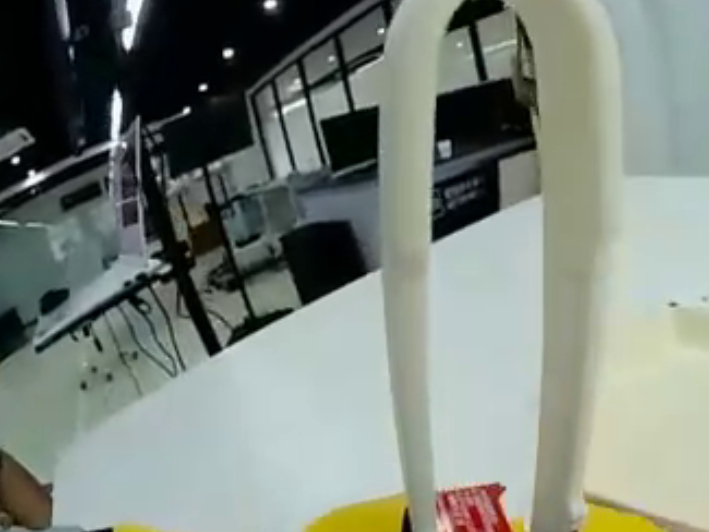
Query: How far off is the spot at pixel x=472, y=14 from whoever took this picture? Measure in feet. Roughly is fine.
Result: Roughly 11 ft from the viewpoint.
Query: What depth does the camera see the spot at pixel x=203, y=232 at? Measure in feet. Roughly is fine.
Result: I'd estimate 17 ft.
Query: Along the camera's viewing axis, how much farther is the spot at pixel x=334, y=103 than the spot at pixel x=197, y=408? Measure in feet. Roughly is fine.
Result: That's about 15 ft.
